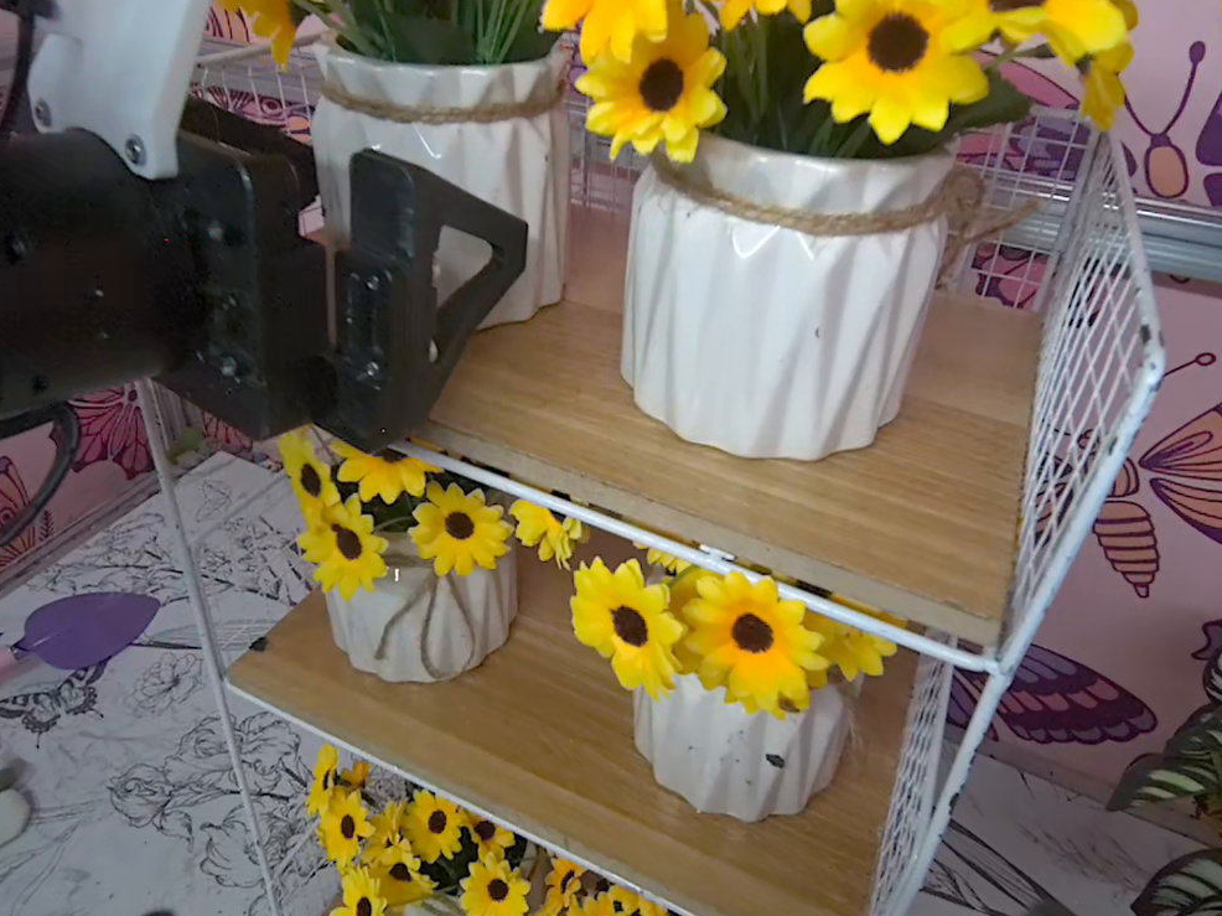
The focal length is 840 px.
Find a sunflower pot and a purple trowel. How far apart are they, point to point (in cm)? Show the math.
Sunflower pot: at (772, 329), depth ≈ 22.0 cm
Purple trowel: at (78, 629), depth ≈ 71.5 cm
Offset across the image ≈ 51.5 cm
Depth offset = 71.5 - 22.0 = 49.5 cm
Total distance = sqrt(offset across the image^2 + depth offset^2) = sqrt(51.5^2 + 49.5^2) = 71.4 cm
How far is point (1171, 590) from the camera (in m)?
0.58
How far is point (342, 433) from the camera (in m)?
0.22
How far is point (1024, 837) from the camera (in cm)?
61.8
